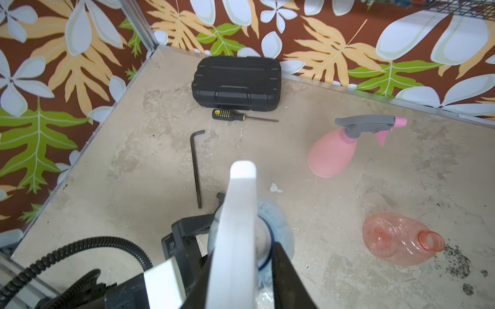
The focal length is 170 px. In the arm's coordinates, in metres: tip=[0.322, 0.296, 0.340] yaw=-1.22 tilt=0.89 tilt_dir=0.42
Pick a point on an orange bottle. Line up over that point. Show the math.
Orange bottle: pixel (401, 240)
Going straight down, the gripper lands at: (258, 241)
Gap right in the image ≈ 0.243 m
Gap up in the image ≈ 0.005 m
Image right, in the arm's axes = (cos(yaw), sin(yaw)) = (cos(-1.22), sin(-1.22)) = (0.344, -0.939)
Image up, in the arm's axes = (-sin(yaw), cos(yaw)) = (0.939, 0.344)
Move = gap right · image right + gap up · image up = 0.243 · (0.344, -0.939) + 0.005 · (0.939, 0.344) = (0.088, -0.226) m
Target = tip + move = (0.322, 0.296) + (0.088, -0.226) = (0.410, 0.070) m
Distance to move = √(0.088² + (-0.226)²) = 0.243 m
Lined up already (within 0.02 m)? 0.243 ≥ 0.02, so no
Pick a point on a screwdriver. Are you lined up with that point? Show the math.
Screwdriver: pixel (220, 114)
Going straight down, the gripper lands at: (258, 241)
Gap right in the image ≈ -0.102 m
Gap up in the image ≈ 0.304 m
Image right, in the arm's axes = (cos(yaw), sin(yaw)) = (cos(-1.22), sin(-1.22)) = (0.344, -0.939)
Image up, in the arm's axes = (-sin(yaw), cos(yaw)) = (0.939, 0.344)
Move = gap right · image right + gap up · image up = -0.102 · (0.344, -0.939) + 0.304 · (0.939, 0.344) = (0.250, 0.200) m
Target = tip + move = (0.322, 0.296) + (0.250, 0.200) = (0.572, 0.496) m
Distance to move = √(0.250² + 0.200²) = 0.320 m
Lined up (within 0.02 m)? 0.320 ≥ 0.02, so no
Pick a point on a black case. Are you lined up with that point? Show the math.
Black case: pixel (234, 83)
Going straight down, the gripper lands at: (258, 241)
Gap right in the image ≈ -0.057 m
Gap up in the image ≈ 0.364 m
Image right, in the arm's axes = (cos(yaw), sin(yaw)) = (cos(-1.22), sin(-1.22)) = (0.344, -0.939)
Image up, in the arm's axes = (-sin(yaw), cos(yaw)) = (0.939, 0.344)
Move = gap right · image right + gap up · image up = -0.057 · (0.344, -0.939) + 0.364 · (0.939, 0.344) = (0.322, 0.179) m
Target = tip + move = (0.322, 0.296) + (0.322, 0.179) = (0.644, 0.475) m
Distance to move = √(0.322² + 0.179²) = 0.368 m
Lined up (within 0.02 m)? 0.368 ≥ 0.02, so no
